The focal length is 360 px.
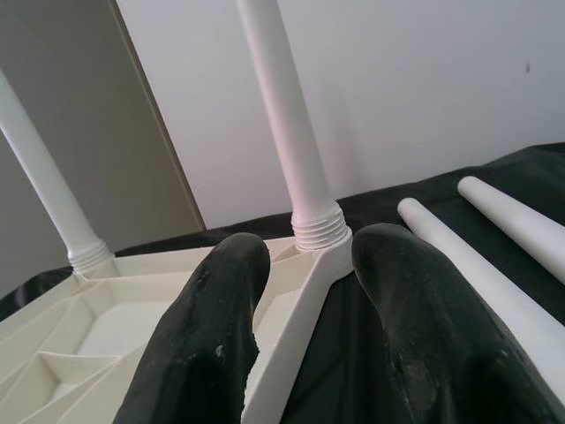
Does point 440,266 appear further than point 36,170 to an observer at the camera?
No

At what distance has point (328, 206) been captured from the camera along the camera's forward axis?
1.140 ft

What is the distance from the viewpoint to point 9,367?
0.320 meters

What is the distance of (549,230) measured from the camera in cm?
27.5

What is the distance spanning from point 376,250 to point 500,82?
1.471 ft

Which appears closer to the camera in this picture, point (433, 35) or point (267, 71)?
point (267, 71)

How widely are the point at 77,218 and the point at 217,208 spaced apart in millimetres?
195

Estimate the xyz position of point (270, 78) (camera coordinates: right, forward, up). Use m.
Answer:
(-0.010, 0.304, 0.111)

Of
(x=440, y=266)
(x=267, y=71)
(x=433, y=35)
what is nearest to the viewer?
(x=440, y=266)

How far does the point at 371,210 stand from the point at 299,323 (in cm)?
24.7

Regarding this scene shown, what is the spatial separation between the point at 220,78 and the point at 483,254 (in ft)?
1.320

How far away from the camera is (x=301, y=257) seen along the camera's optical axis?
339mm

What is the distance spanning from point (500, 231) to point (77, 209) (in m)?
0.510

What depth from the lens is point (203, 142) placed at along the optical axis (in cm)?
54.2

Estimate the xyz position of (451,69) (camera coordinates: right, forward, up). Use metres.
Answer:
(0.210, 0.436, 0.170)

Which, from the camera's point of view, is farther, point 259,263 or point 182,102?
point 182,102

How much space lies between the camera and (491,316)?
62 mm

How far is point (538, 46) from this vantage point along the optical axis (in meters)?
0.409

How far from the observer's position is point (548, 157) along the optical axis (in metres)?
0.424

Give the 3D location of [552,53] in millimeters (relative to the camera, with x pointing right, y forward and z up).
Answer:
(312, 408, 177)

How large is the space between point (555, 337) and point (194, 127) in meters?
0.490

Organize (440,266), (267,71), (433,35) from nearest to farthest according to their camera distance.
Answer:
1. (440,266)
2. (267,71)
3. (433,35)

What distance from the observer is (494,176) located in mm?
440
